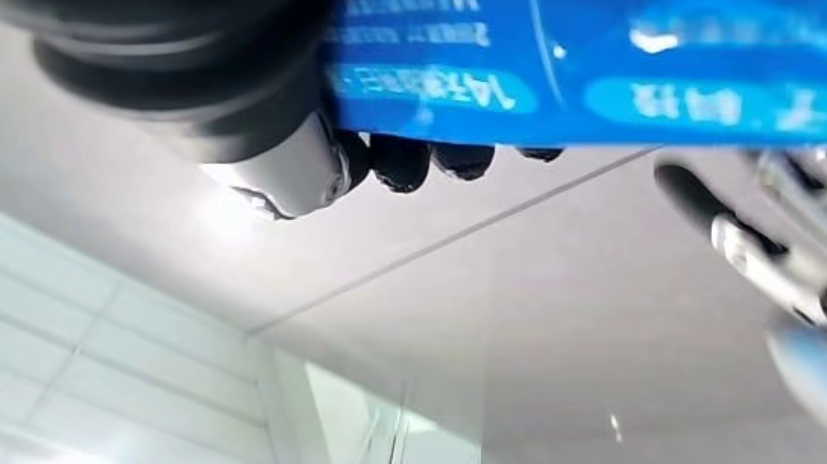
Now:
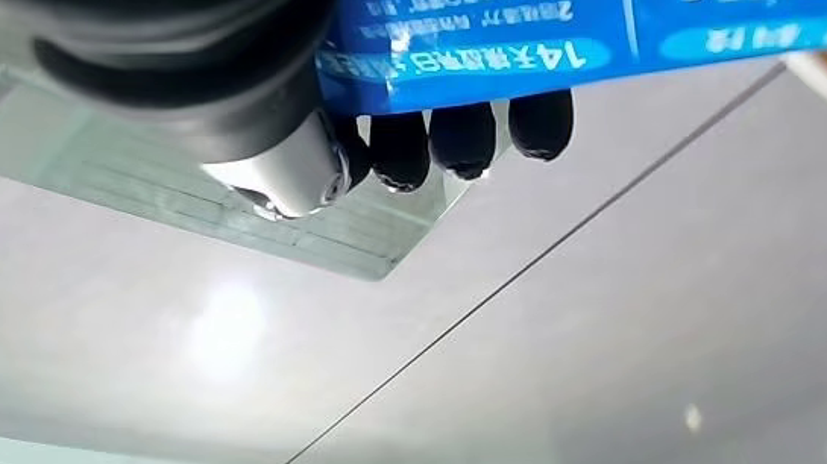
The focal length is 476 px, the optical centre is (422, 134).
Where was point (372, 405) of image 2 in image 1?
[357, 293]
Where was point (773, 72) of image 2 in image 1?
hidden
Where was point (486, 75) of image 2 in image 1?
moved
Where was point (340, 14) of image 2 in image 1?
on the gripper
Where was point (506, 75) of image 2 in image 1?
moved
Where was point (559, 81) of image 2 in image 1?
moved
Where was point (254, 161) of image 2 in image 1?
on the gripper
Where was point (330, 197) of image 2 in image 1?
on the gripper
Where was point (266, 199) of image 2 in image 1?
on the gripper
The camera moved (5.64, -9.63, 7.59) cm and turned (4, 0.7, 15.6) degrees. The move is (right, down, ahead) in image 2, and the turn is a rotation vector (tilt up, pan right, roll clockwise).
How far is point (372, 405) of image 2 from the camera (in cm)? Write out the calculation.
In image 1: (357, 293)
Lens distortion: small
With the camera's turn undone = (357, 293) rotated by (-4, -0.7, -15.6) degrees = (400, 344)
Disparity in y = 344 - 405 = -61 px
Pixels from centre = 344 - 134 = 210 px
Depth = (focal length × move down - pixels from centre × move ahead) / disparity = (476 × (-9.63) - 210 × 7.59) / (-61) = (-4583.88 - 1593.9) / (-61) = -6177.78 / (-61) = 101.3 cm
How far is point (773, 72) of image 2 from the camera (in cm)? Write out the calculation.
In image 1: hidden, so can't triangulate
Depth by eye ≈ 57.3 cm
